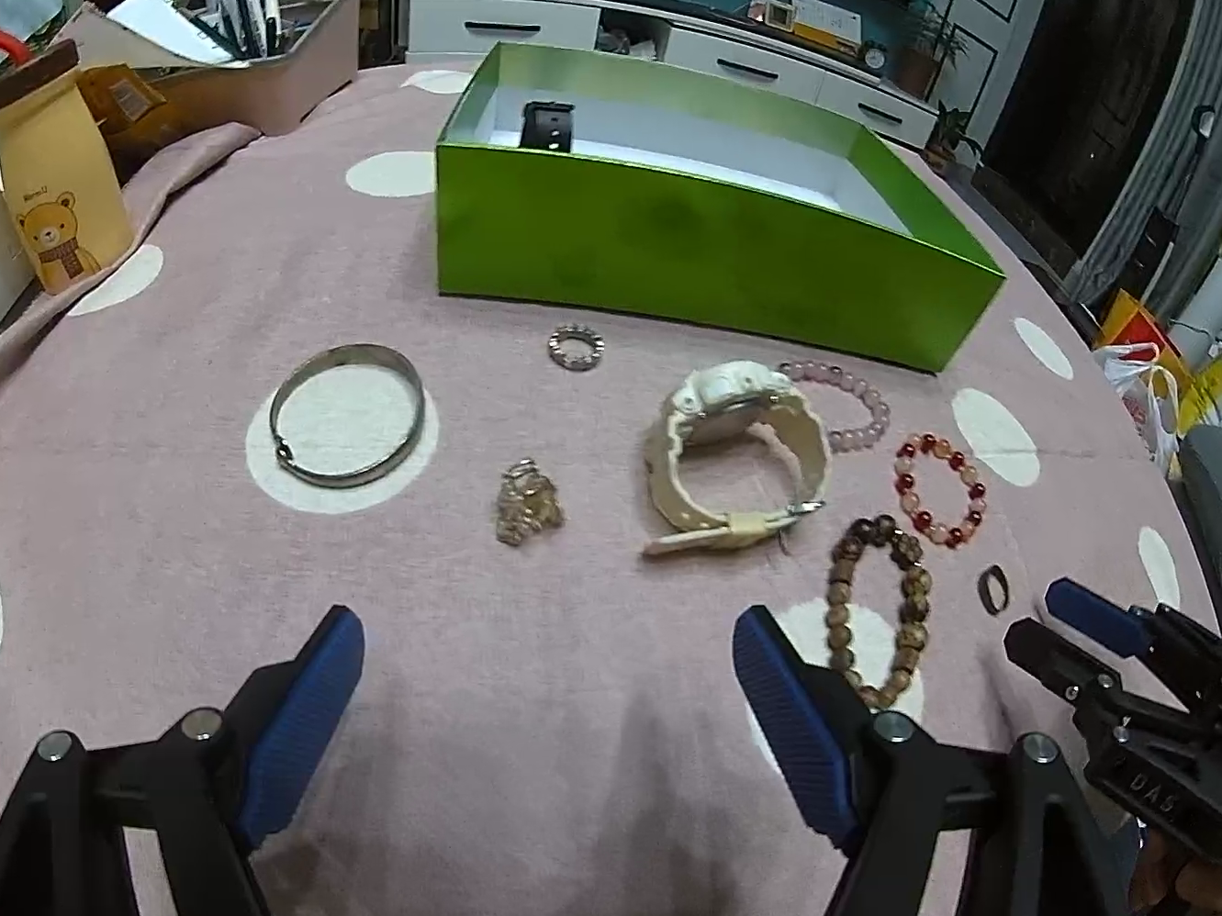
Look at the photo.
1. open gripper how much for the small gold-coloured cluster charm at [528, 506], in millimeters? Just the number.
20
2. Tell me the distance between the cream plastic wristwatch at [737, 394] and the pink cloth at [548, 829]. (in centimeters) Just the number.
14.1
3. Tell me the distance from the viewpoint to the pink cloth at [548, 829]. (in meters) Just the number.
0.126
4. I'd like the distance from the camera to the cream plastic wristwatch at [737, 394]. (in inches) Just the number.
6.8
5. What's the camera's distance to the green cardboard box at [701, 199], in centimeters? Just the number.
19.7
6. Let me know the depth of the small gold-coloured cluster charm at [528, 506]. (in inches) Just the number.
6.7
